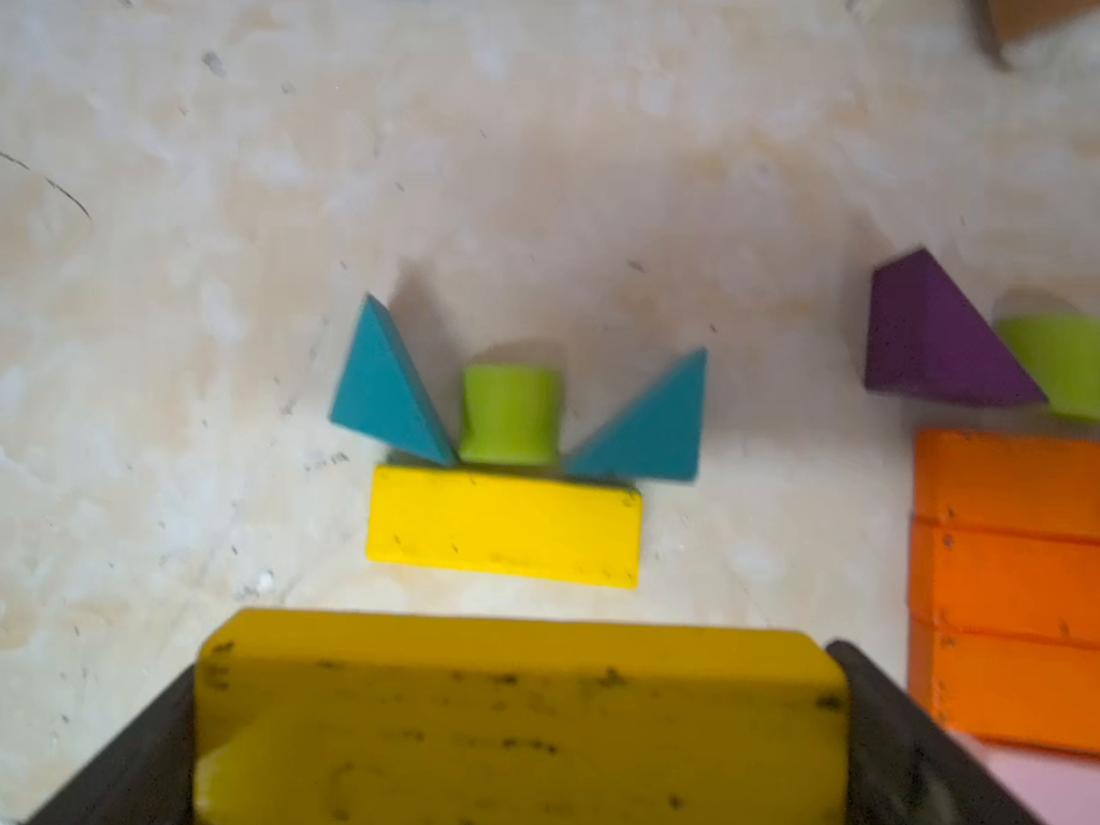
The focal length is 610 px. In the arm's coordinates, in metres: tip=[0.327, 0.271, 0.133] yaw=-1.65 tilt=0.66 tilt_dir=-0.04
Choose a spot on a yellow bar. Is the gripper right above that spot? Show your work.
Yellow bar: at (516, 770)
Spot straight below the gripper: (498, 704)
Offset right in the picture ≈ 0.003 m
Offset up in the picture ≈ -0.002 m
Picture right, in the arm's axes = (cos(yaw), sin(yaw)) = (cos(-1.65), sin(-1.65)) = (-0.079, -0.997)
Picture up, in the arm's axes = (-sin(yaw), cos(yaw)) = (0.997, -0.079)
Move = offset right · picture right + offset up · picture up = 0.003 · (-0.079, -0.997) + (-0.002) · (0.997, -0.079) = (-0.002, -0.003) m
Goal = tip + move = (0.327, 0.271) + (-0.002, -0.003) = (0.325, 0.268) m
Length of the move = √((-0.002)² + (-0.003)²) = 0.004 m
Lined up (within 0.02 m)? 0.004 < 0.02, so yes
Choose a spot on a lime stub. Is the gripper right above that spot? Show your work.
Lime stub: at (1056, 366)
Spot straight below the gripper: (498, 704)
Offset right in the picture ≈ 0.179 m
Offset up in the picture ≈ 0.068 m
Picture right, in the arm's axes = (cos(yaw), sin(yaw)) = (cos(-1.65), sin(-1.65)) = (-0.079, -0.997)
Picture up, in the arm's axes = (-sin(yaw), cos(yaw)) = (0.997, -0.079)
Move = offset right · picture right + offset up · picture up = 0.179 · (-0.079, -0.997) + 0.068 · (0.997, -0.079) = (0.054, -0.184) m
Goal = tip + move = (0.327, 0.271) + (0.054, -0.184) = (0.381, 0.087) m
Length of the move = √(0.054² + (-0.184)²) = 0.192 m
Lined up (within 0.02 m)? 0.192 ≥ 0.02, so no
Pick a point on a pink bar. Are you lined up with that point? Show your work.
Pink bar: at (1099, 818)
Spot straight below the gripper: (498, 704)
Offset right in the picture ≈ 0.177 m
Offset up in the picture ≈ -0.059 m
Picture right, in the arm's axes = (cos(yaw), sin(yaw)) = (cos(-1.65), sin(-1.65)) = (-0.079, -0.997)
Picture up, in the arm's axes = (-sin(yaw), cos(yaw)) = (0.997, -0.079)
Move = offset right · picture right + offset up · picture up = 0.177 · (-0.079, -0.997) + (-0.059) · (0.997, -0.079) = (-0.073, -0.172) m
Goal = tip + move = (0.327, 0.271) + (-0.073, -0.172) = (0.254, 0.099) m
Length of the move = √((-0.073)² + (-0.172)²) = 0.187 m
Lined up (within 0.02 m)? 0.187 ≥ 0.02, so no
